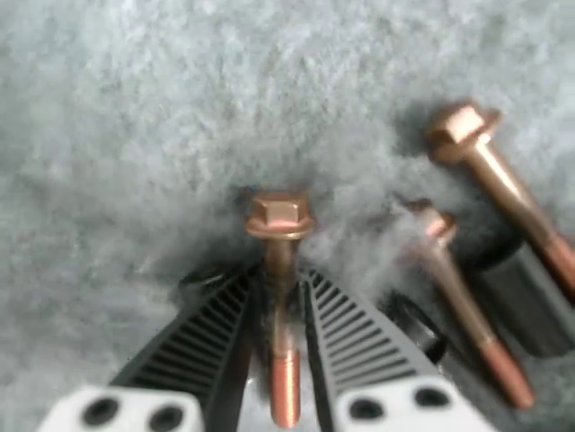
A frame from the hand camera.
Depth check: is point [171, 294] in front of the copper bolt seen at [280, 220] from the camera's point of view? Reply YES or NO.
NO
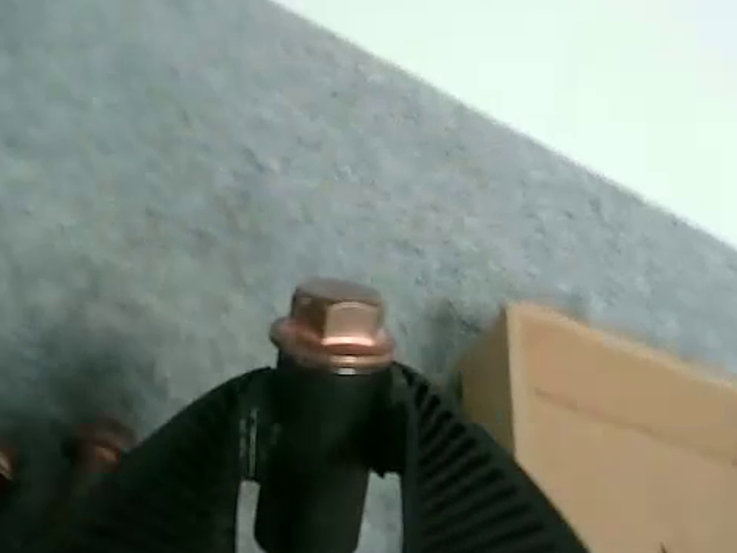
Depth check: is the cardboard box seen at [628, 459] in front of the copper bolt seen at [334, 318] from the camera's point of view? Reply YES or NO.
NO
